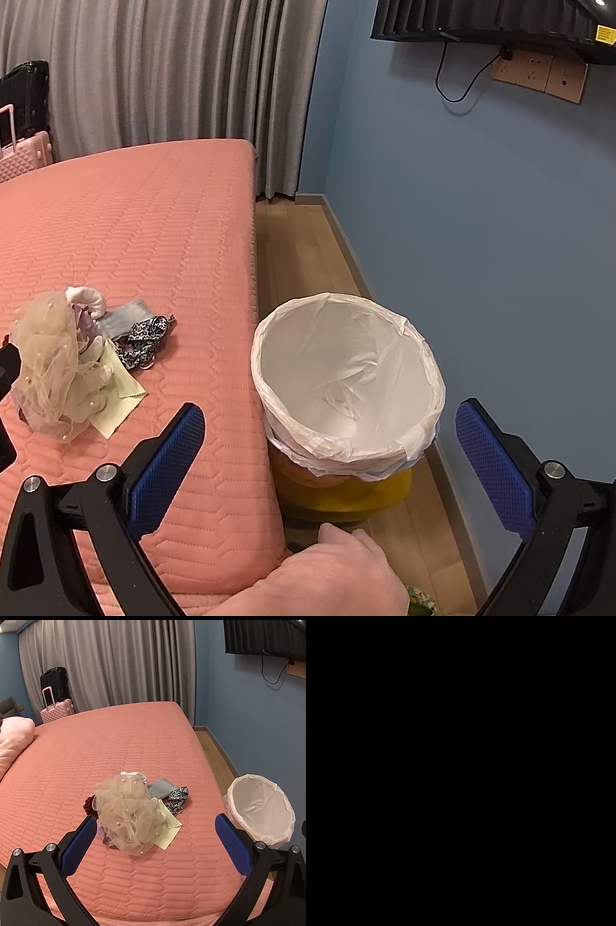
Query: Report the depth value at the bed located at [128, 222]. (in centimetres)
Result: 60.4 cm
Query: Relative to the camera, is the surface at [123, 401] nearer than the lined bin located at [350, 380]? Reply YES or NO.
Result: YES
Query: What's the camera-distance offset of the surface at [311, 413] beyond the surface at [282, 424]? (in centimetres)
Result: 21.0 cm
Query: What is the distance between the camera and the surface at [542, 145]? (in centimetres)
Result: 38.0 cm
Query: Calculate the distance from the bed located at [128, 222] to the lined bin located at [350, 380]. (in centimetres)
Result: 58.1 cm
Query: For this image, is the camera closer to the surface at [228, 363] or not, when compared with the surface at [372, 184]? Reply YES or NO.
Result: YES
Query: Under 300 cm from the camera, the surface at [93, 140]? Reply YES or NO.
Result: YES
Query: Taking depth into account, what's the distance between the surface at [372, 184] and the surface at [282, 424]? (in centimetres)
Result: 106.6 cm
